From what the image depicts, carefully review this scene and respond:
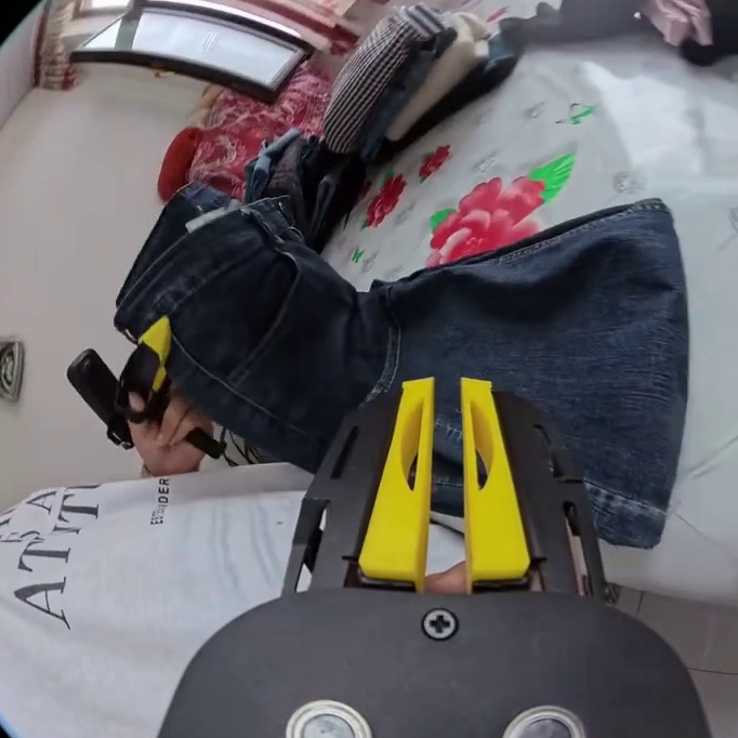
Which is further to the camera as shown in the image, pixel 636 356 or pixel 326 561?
pixel 636 356

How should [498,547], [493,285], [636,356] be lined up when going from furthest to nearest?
[493,285], [636,356], [498,547]

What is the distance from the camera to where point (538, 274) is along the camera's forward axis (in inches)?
9.46

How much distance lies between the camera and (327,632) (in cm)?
4.2

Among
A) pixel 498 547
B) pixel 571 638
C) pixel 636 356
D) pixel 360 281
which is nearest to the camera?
pixel 571 638

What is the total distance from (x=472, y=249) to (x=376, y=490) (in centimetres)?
41.6

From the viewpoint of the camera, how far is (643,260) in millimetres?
162

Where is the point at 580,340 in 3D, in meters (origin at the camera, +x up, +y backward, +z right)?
(0.026, -0.203, 0.167)

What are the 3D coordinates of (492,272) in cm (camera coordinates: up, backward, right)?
(10.2, -28.6, 12.4)

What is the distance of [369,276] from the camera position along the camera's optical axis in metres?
0.687

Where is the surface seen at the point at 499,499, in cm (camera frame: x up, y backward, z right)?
(-3.3, -6.6, 3.2)

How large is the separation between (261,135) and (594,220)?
1.787 m

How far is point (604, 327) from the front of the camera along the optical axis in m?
0.187

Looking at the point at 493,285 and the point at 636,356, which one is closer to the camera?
the point at 636,356

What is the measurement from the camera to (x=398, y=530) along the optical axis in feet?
0.213

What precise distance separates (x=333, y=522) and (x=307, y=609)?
0.024 meters

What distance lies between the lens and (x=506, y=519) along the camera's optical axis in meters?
0.061

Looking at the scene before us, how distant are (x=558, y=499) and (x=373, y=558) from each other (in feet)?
0.157

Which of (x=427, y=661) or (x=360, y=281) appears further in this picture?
(x=360, y=281)

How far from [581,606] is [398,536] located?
0.042 meters

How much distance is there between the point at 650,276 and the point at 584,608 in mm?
241

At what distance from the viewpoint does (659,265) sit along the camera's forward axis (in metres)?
0.151

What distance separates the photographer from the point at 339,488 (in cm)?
7.8
